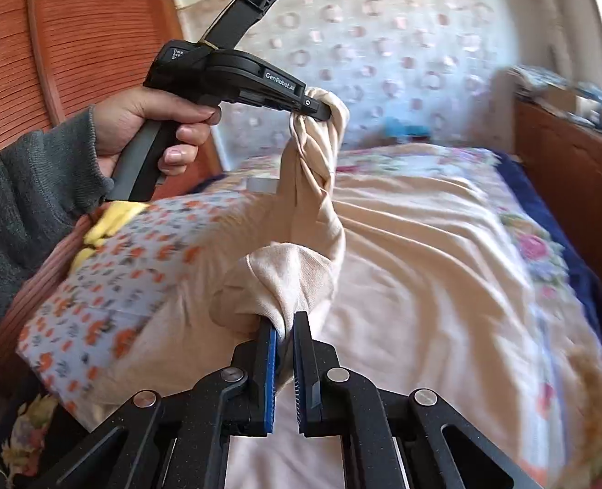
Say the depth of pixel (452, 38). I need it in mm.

Depth: 1488 mm.

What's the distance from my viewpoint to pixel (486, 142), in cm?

It's about 180 cm away.

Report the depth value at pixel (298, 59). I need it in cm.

Its depth is about 201 cm.

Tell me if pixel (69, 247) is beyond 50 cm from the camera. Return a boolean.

True

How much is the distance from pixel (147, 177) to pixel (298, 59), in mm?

I get 2330 mm.

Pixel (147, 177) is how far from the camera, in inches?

It's 8 in away.

